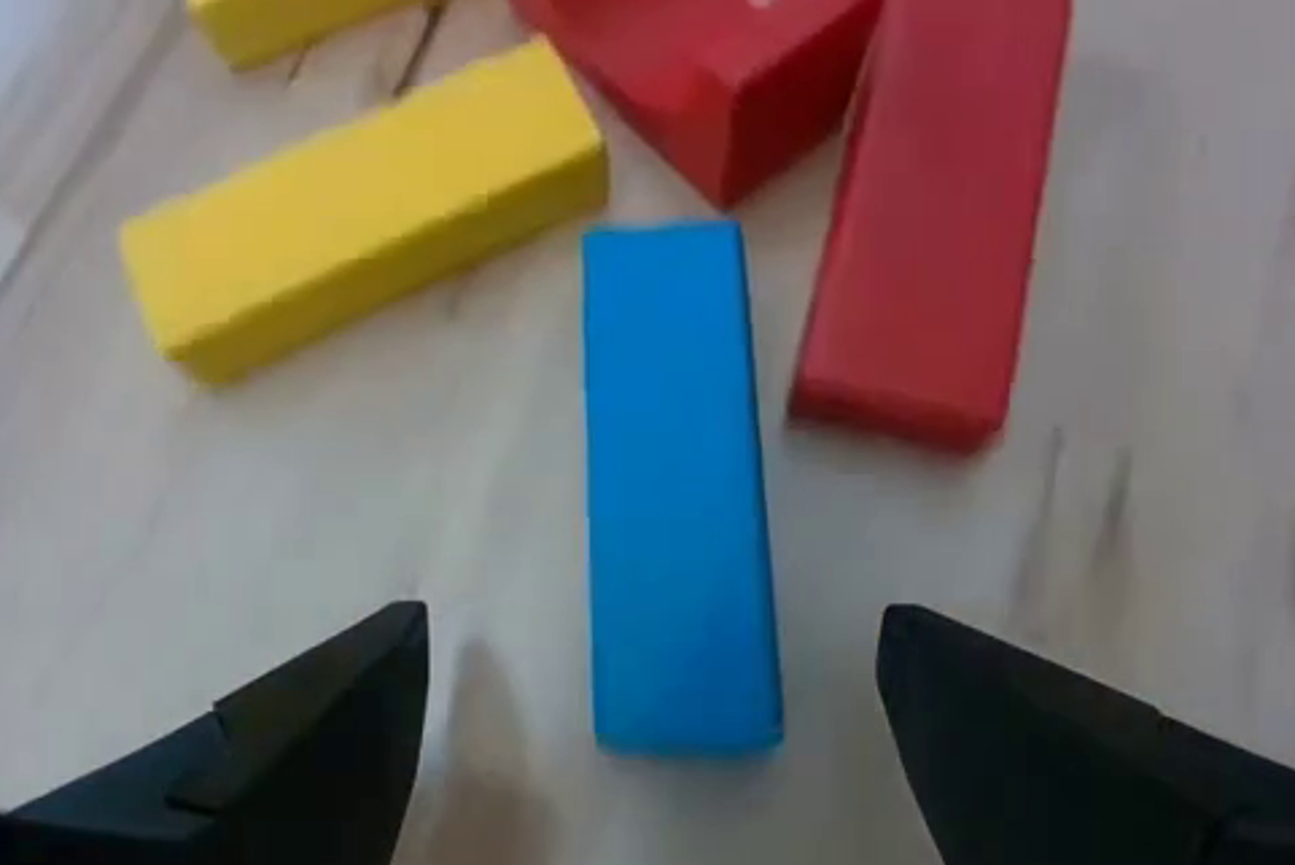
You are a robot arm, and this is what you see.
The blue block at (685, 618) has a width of 0.023m.
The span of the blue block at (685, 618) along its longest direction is 0.074m.
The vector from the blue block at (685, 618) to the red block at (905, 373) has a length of 0.046m.
